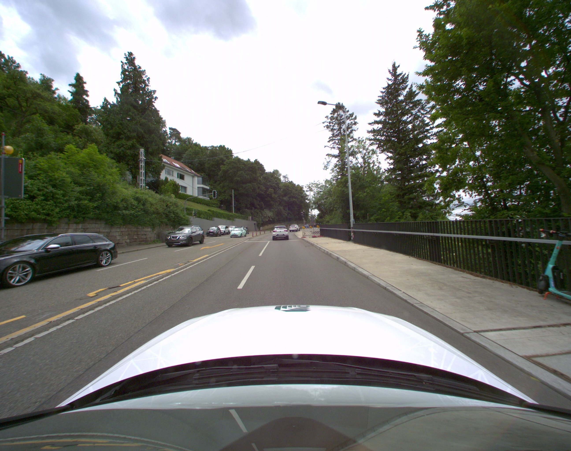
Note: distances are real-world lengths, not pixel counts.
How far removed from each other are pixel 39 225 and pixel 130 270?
22.5 ft

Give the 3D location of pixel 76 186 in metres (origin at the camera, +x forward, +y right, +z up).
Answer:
(12.24, -12.22, 2.13)

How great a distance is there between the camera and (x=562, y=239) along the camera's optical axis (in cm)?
375

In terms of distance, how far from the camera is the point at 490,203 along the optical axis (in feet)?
21.2

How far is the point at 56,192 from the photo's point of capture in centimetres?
1081

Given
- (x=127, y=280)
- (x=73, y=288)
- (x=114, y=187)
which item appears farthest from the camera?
(x=114, y=187)

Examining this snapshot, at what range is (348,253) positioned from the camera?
974cm

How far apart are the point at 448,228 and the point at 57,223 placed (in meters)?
17.5

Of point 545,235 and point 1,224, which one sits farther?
point 1,224

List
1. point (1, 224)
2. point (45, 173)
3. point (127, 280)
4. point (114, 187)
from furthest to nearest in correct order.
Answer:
point (114, 187) > point (45, 173) > point (1, 224) > point (127, 280)

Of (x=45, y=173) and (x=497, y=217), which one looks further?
(x=45, y=173)

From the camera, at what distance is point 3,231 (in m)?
8.77

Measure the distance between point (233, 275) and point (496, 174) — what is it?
794 centimetres

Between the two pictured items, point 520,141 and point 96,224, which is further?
point 96,224

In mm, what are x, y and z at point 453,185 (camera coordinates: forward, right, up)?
(7770, 5968, 1404)

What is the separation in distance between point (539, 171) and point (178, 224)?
26642mm

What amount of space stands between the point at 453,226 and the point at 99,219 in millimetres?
18497

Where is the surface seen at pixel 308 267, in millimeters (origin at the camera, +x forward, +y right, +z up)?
(7828, 690, -1552)

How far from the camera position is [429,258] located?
7.38m

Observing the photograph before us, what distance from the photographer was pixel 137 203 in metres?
18.0

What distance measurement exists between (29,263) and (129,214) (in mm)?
11479

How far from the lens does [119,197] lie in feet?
49.4

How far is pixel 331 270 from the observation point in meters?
7.15
